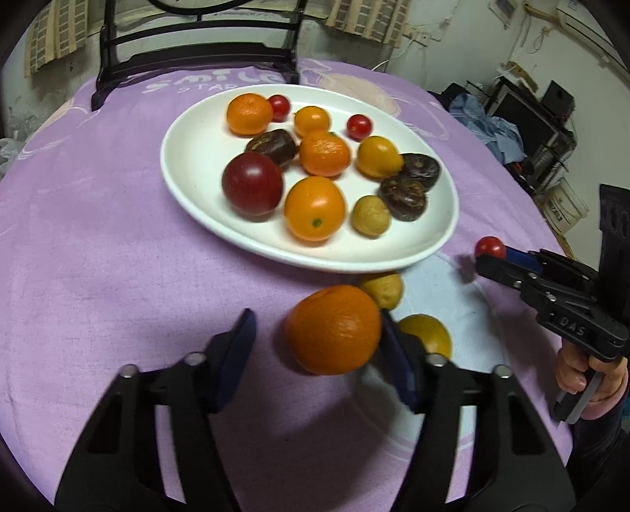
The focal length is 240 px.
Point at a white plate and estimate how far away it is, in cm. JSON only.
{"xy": [189, 166], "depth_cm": 15.6}
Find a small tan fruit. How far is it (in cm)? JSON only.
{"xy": [384, 289], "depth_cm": 13.2}
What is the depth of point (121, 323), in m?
0.10
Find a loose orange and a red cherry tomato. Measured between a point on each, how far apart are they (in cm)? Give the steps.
Loose orange: pixel (333, 329), depth ≈ 9.2 cm
Red cherry tomato: pixel (489, 246), depth ≈ 15.2 cm
Offset in the image plane ≈ 13.2 cm
Depth offset = 15.2 - 9.2 = 6.0 cm
Straight-line distance = √(offset in the image plane² + depth offset²) = √(13.2² + 6.0²) = 14.5 cm
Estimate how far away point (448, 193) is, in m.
0.19
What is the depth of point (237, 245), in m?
0.11
